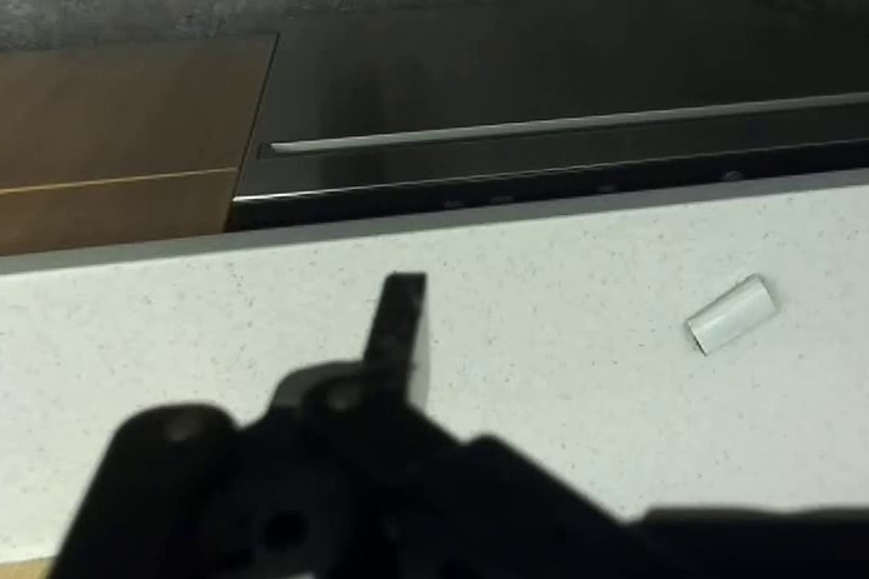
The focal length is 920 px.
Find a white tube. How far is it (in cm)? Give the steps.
Location: (733, 317)
Endpoints: (696, 338), (768, 292)
Size in the image = √((768 − 696)² + (338 − 292)²) = 85 px
Real size ≈ 5.2 cm
Depth = focal length × real size / size in the image = 920 × 5.2 / 85 = 56.3 cm
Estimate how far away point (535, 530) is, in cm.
8.5
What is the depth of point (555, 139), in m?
0.634
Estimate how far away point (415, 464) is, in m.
0.095
